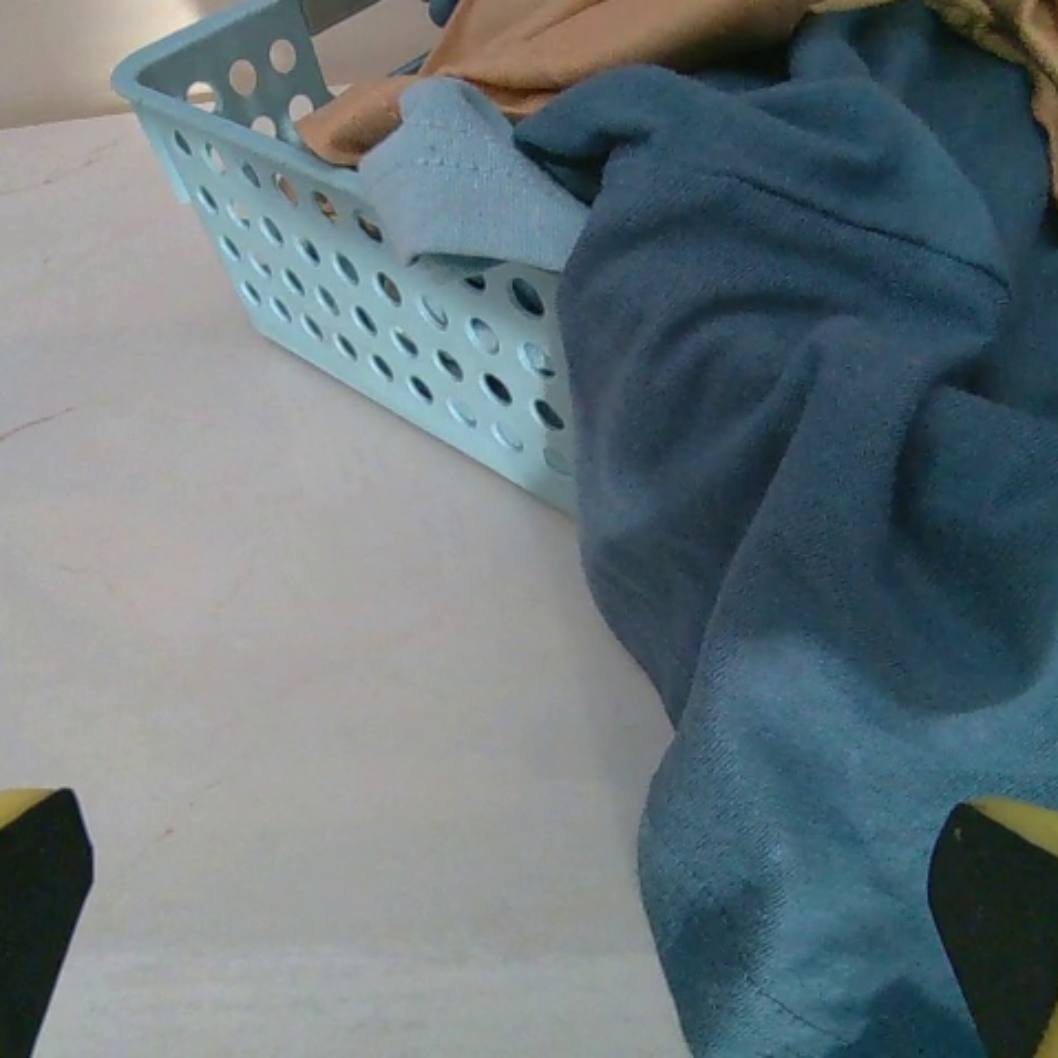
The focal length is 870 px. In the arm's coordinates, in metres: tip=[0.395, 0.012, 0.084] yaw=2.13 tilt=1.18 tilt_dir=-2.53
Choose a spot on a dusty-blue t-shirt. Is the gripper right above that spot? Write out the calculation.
Dusty-blue t-shirt: pixel (853, 551)
Where the gripper would land: (556, 997)
Error right in the picture ≈ 0.045 m
Error up in the picture ≈ 0.034 m
Picture right, in the arm's axes = (cos(yaw), sin(yaw)) = (cos(2.13), sin(2.13)) = (-0.531, 0.848)
Picture up, in the arm's axes = (-sin(yaw), cos(yaw)) = (-0.848, -0.531)
Move = error right × picture right + error up × picture up = 0.045 × (-0.531, 0.848) + 0.034 × (-0.848, -0.531) = (-0.053, 0.020) m
Goal = tip + move = (0.395, 0.012) + (-0.053, 0.020) = (0.342, 0.032) m
Distance to move = √((-0.053)² + 0.020²) = 0.057 m
Lined up (within 0.02 m)? 0.057 ≥ 0.02, so no
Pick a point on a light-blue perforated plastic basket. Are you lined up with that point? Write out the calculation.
Light-blue perforated plastic basket: pixel (301, 241)
Where the gripper would land: (556, 997)
Error right in the picture ≈ -0.051 m
Error up in the picture ≈ 0.152 m
Picture right, in the arm's axes = (cos(yaw), sin(yaw)) = (cos(2.13), sin(2.13)) = (-0.531, 0.848)
Picture up, in the arm's axes = (-sin(yaw), cos(yaw)) = (-0.848, -0.531)
Move = error right × picture right + error up × picture up = -0.051 × (-0.531, 0.848) + 0.152 × (-0.848, -0.531) = (-0.102, -0.124) m
Goal = tip + move = (0.395, 0.012) + (-0.102, -0.124) = (0.293, -0.112) m
Distance to move = √((-0.102)² + (-0.124)²) = 0.161 m
Lined up (within 0.02 m)? 0.161 ≥ 0.02, so no
